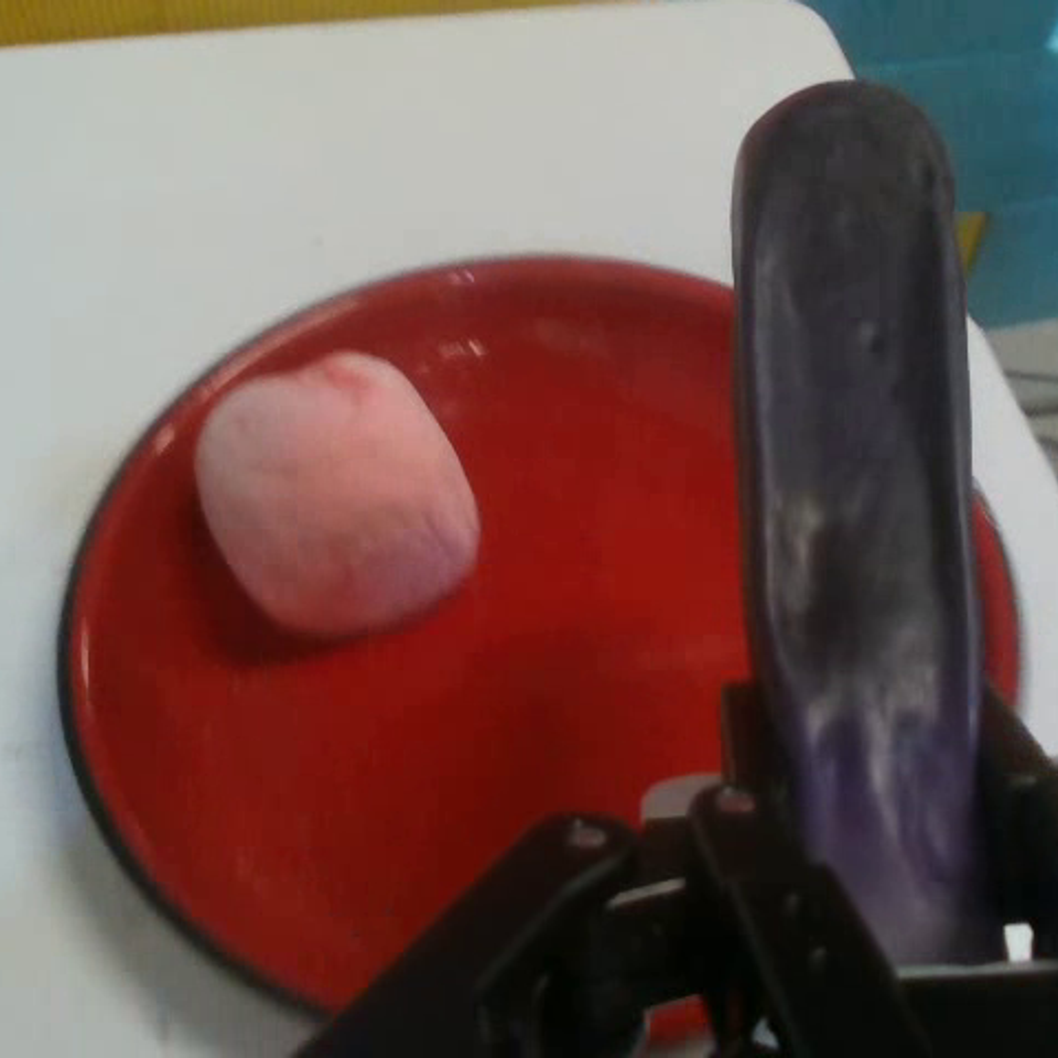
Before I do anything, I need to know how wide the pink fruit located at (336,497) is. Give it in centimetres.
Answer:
6 cm
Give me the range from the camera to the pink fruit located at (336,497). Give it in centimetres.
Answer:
33 cm
